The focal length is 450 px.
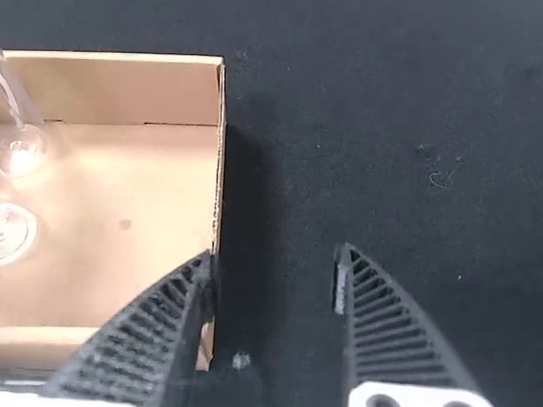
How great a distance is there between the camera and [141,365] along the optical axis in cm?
8.9

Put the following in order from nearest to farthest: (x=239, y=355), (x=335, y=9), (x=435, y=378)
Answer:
(x=435, y=378), (x=239, y=355), (x=335, y=9)

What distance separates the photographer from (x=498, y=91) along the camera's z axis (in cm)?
28.3

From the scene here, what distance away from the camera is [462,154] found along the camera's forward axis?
10.19 inches

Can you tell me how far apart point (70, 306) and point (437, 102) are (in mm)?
234

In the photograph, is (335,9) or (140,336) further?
(335,9)

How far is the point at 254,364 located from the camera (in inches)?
7.93

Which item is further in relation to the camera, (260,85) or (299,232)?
(260,85)

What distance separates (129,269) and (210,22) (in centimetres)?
18.3

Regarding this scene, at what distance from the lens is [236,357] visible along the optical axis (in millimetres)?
203

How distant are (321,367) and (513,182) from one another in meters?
0.146

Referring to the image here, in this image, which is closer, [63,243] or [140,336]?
[140,336]

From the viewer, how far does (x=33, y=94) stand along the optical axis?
0.239m

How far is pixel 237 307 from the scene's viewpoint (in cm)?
21.3

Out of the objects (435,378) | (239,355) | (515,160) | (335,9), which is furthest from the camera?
(335,9)

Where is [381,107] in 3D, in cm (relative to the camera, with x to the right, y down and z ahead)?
(6.7, -5.8, 27.5)

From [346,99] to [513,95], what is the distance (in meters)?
0.102

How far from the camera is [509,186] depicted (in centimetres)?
24.9

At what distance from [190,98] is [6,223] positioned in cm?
11.5

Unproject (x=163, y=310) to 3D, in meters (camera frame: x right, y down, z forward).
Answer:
(-0.025, 0.025, 0.106)

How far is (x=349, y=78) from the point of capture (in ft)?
0.940

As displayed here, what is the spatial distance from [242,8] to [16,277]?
0.225 meters

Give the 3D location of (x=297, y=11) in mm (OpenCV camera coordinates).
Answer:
(18, -135, 317)
